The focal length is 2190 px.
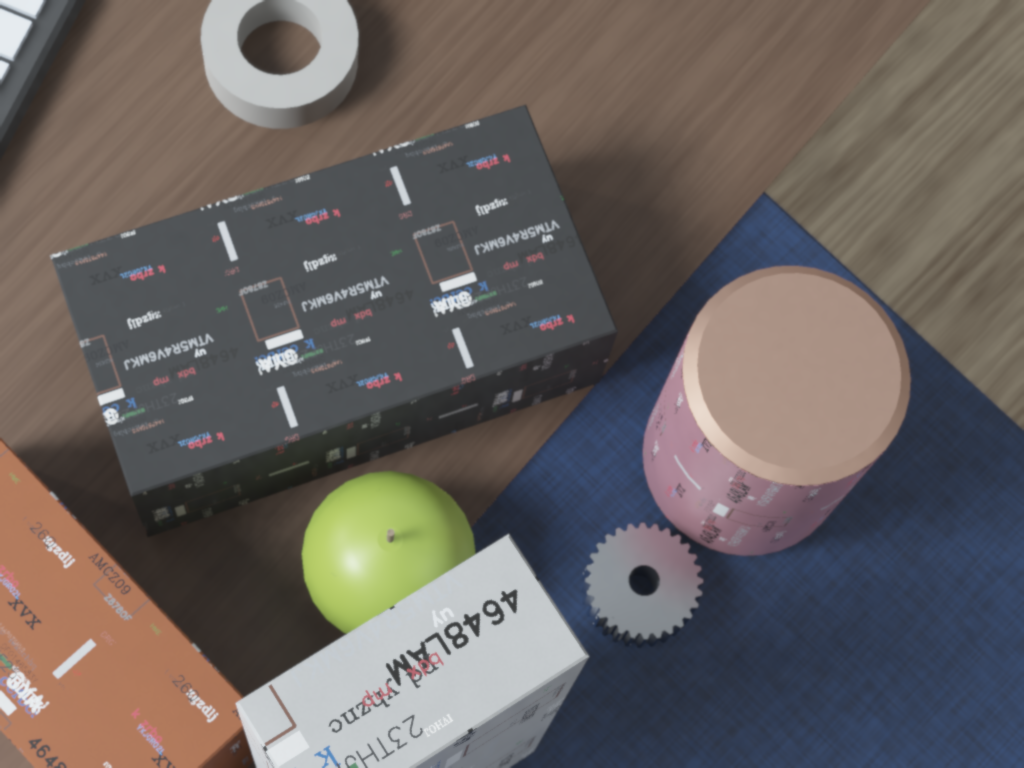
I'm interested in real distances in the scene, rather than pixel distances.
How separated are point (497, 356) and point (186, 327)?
0.106 m

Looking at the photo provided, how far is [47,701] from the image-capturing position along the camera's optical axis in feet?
2.247

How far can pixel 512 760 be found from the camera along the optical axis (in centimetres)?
74.8

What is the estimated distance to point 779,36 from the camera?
85.8 cm

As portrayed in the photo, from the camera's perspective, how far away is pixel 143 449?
72.8cm

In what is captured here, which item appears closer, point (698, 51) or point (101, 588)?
point (101, 588)

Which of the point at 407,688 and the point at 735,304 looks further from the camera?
the point at 735,304

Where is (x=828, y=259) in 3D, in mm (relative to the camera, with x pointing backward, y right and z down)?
(-833, 120, -47)

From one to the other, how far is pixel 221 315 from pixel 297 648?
123mm

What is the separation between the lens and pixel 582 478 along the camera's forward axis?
2.628ft

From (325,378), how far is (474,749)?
161 millimetres

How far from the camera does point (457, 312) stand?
2.460 ft

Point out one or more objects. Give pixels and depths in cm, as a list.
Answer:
- can (774, 409): 69.8 cm
- box (336, 318): 74.6 cm

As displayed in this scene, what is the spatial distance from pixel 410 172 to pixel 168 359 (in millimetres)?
107

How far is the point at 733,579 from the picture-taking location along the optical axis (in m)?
0.794

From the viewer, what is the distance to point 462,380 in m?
0.743

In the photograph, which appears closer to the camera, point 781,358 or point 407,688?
point 407,688

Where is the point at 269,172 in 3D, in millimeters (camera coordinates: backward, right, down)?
(-826, -91, -80)
